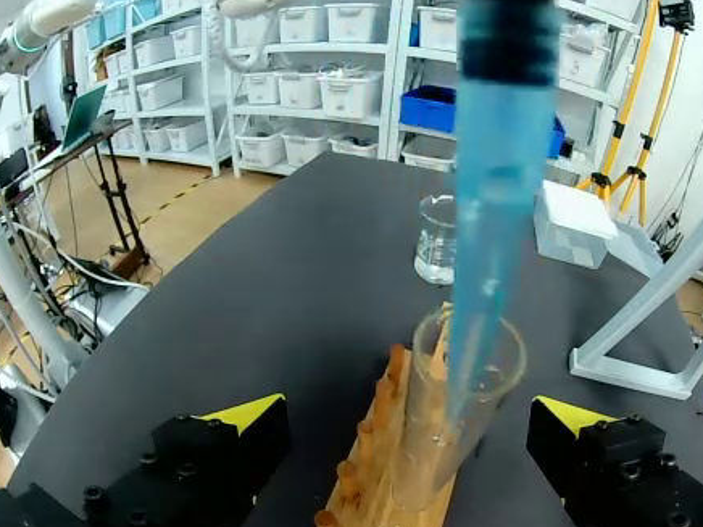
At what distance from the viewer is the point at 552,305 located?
342mm

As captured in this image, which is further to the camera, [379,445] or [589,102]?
[589,102]

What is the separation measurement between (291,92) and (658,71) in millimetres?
2286

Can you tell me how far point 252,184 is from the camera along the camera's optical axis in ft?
7.610

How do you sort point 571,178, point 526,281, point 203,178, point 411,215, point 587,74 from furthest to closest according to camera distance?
1. point 203,178
2. point 571,178
3. point 587,74
4. point 411,215
5. point 526,281

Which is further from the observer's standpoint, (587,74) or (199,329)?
(587,74)

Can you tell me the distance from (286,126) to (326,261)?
2289 millimetres

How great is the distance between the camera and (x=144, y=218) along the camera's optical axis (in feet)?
6.757

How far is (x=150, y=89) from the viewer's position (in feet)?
7.621

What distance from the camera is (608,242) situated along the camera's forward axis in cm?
36.9

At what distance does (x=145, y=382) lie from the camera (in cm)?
27.3

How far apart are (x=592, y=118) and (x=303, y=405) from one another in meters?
2.271

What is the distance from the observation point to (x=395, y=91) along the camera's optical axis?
162.8cm

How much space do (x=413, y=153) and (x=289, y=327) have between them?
179.3cm

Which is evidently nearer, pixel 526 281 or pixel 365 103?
pixel 526 281

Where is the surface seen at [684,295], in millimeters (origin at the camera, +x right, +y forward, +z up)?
(2097, 1380, -178)

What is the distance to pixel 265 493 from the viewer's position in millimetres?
201

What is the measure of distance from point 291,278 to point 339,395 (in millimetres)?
161

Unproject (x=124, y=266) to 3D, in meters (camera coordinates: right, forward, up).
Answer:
(-1.212, 1.511, 0.001)

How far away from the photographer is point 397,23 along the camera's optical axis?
1.403m

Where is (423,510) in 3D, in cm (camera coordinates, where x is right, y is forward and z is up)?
(4.0, 17.6, -16.1)

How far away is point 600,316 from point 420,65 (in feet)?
6.505

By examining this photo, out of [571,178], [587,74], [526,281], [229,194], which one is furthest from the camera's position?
[229,194]
